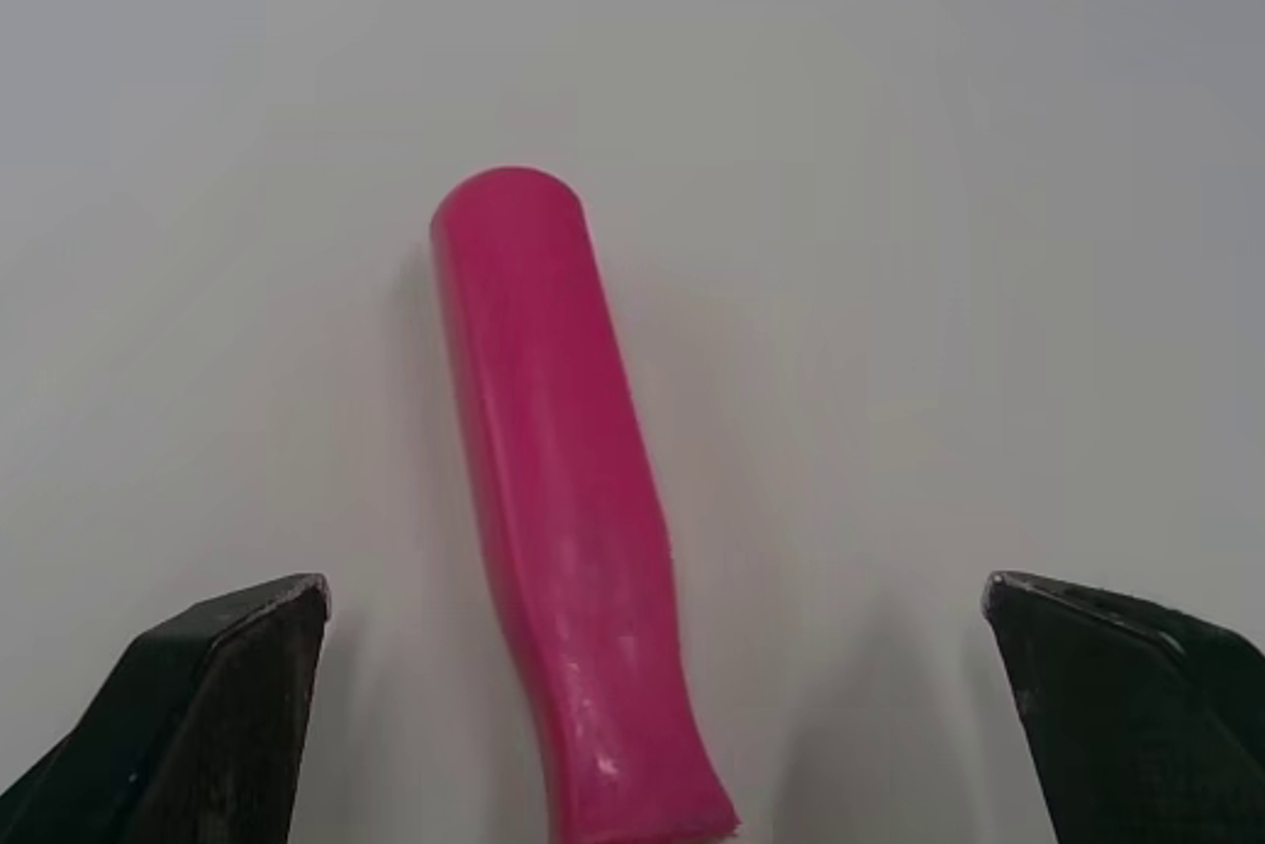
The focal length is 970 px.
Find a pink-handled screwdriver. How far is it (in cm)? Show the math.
Position in the image: (578, 586)
Edges: (513, 652), (678, 617)
Size in the image = sqrt((678 - 513)^2 + (652 - 617)^2) = 169 px
Real size ≈ 1.8 cm
Depth = focal length * real size / size in the image = 970 * 1.8 / 169 = 10.3 cm
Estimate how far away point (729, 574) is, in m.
0.12
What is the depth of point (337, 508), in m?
0.12
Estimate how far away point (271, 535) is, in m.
0.12
